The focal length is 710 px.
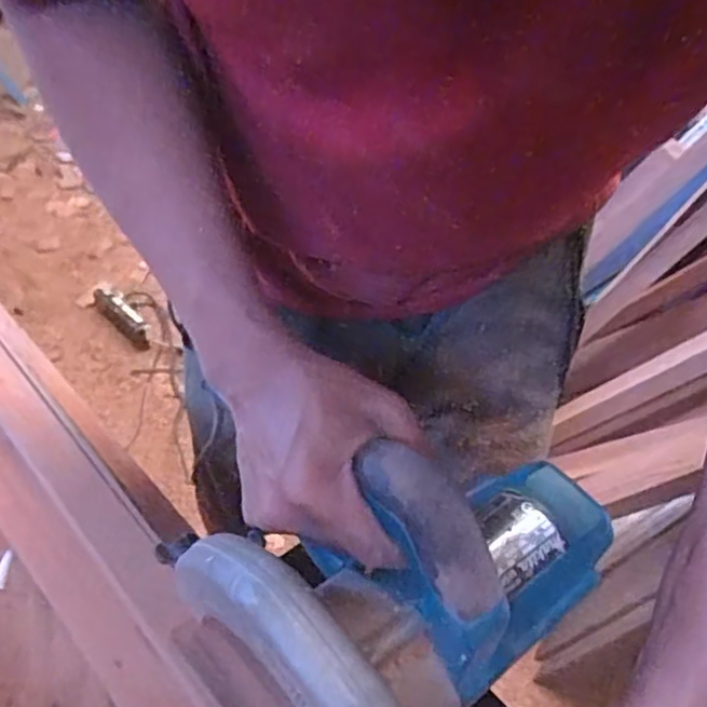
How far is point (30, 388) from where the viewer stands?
593 millimetres

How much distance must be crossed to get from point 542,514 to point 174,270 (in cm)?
23.6

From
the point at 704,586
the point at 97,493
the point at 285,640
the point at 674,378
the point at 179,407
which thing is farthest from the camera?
the point at 179,407

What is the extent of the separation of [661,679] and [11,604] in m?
0.507

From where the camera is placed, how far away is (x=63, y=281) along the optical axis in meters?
2.226

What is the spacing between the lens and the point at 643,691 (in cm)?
30.4

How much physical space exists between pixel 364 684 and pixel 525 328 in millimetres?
373

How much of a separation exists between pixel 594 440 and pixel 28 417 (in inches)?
38.58

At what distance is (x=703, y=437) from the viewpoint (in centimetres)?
114.4

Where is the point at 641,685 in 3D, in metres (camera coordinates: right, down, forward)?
(0.132, 0.153, 0.306)

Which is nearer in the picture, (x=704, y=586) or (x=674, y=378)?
(x=704, y=586)

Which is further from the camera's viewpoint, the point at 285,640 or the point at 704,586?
the point at 704,586

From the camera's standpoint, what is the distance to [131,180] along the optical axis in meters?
0.380

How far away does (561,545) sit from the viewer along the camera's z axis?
0.375 m

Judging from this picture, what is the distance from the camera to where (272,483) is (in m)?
0.321

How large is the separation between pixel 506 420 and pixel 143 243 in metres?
0.342

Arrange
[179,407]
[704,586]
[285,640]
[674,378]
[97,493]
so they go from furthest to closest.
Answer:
[179,407] > [674,378] > [97,493] > [704,586] > [285,640]

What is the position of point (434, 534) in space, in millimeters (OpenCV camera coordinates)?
(34, 78, 291)

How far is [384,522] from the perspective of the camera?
30.9 cm

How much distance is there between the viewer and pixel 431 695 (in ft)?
1.065

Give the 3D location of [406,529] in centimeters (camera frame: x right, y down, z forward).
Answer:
(2.3, 7.8, 29.8)

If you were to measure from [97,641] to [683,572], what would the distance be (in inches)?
16.26

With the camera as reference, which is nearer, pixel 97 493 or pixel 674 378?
pixel 97 493
